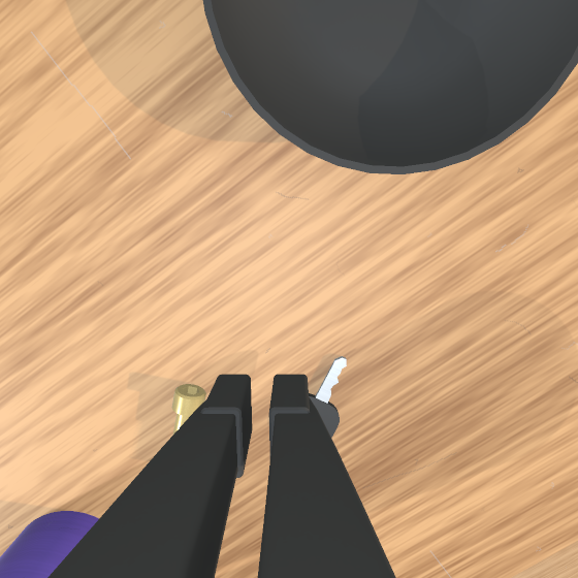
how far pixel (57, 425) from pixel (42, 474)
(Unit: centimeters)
3.1 centimeters
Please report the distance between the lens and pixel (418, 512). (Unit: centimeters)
22.8 centimeters
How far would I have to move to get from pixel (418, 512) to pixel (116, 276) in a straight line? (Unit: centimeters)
20.3 centimeters
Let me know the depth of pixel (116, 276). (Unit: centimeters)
20.7 centimeters
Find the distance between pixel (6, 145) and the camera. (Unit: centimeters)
19.6 centimeters
